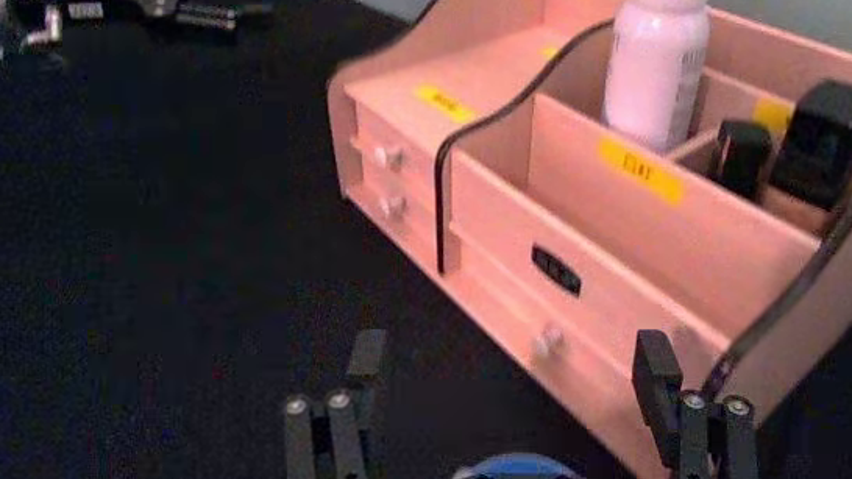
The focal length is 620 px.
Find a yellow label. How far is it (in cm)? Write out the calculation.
Pixel: (617, 155)
Edges: (599, 142), (682, 196)
Size in the image = √((682 − 599)² + (196 − 142)²) = 99 px
Physical size ≈ 4.8 cm
Depth = focal length × physical size / size in the image = 620 × 4.8 / 99 = 30.1 cm
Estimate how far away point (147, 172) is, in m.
0.448
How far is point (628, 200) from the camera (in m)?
0.303
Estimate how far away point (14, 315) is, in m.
0.334
